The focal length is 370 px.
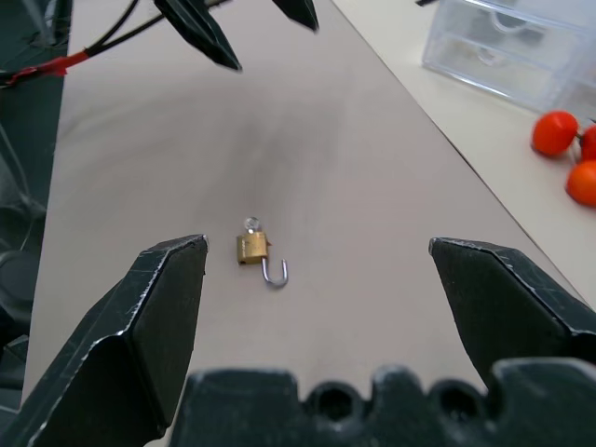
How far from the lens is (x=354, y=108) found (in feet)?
1.337

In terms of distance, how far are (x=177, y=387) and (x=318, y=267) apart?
0.210 m

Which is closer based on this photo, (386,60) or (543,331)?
(543,331)

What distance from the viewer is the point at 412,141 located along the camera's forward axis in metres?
0.379

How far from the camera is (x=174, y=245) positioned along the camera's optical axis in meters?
0.082

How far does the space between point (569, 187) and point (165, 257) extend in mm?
384

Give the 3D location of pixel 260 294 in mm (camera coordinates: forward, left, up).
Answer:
(264, 24, -51)

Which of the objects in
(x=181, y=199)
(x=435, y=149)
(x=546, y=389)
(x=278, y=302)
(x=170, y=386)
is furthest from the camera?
(x=435, y=149)

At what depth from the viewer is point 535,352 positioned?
6.4 centimetres

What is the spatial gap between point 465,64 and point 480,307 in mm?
440

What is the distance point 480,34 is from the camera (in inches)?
16.00

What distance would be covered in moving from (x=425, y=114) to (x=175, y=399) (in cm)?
40.8

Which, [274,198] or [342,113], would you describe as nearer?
[274,198]

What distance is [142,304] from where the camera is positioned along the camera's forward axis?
0.205ft

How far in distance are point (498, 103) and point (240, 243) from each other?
1.143 feet

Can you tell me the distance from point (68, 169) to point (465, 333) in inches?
13.98

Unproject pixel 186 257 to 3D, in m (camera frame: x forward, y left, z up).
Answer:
(0.086, 0.025, -0.008)

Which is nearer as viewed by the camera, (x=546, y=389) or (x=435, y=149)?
(x=546, y=389)

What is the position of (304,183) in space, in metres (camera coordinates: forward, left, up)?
(0.332, -0.009, 0.035)

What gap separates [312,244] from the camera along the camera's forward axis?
292 millimetres

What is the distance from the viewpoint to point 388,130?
1.271 feet

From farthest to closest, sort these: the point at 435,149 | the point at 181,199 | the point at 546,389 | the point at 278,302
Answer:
the point at 435,149 > the point at 181,199 > the point at 278,302 > the point at 546,389

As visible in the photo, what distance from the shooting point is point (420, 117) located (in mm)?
404
